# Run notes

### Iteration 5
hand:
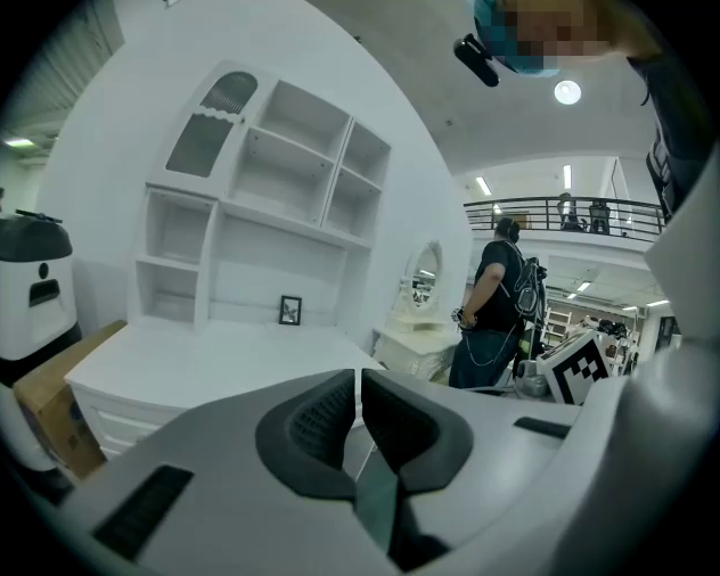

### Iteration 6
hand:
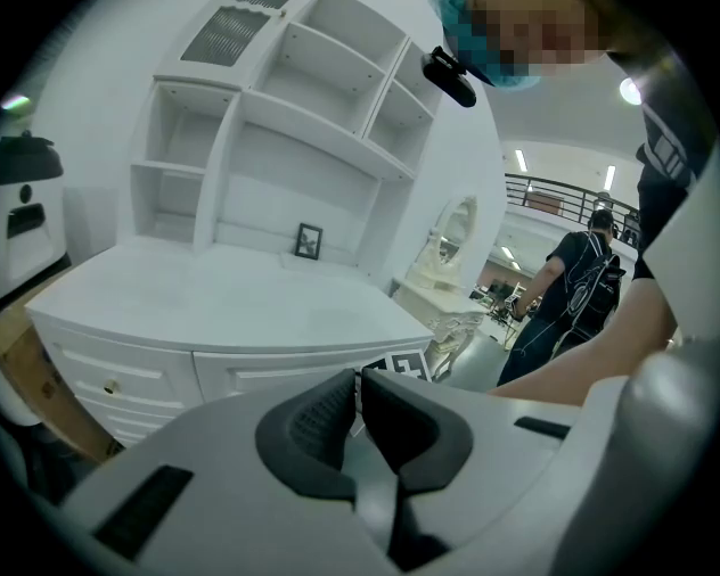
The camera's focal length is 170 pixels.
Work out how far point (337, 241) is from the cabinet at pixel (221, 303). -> 27.2 in
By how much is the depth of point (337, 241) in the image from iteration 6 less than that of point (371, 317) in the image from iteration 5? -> 16.9 in
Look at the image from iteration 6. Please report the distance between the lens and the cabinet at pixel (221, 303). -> 11.8 in
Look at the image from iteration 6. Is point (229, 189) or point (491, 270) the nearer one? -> point (229, 189)
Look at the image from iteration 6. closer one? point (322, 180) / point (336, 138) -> point (336, 138)
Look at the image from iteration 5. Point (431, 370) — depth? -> 44.1 in
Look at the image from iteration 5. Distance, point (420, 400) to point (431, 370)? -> 50.3 in
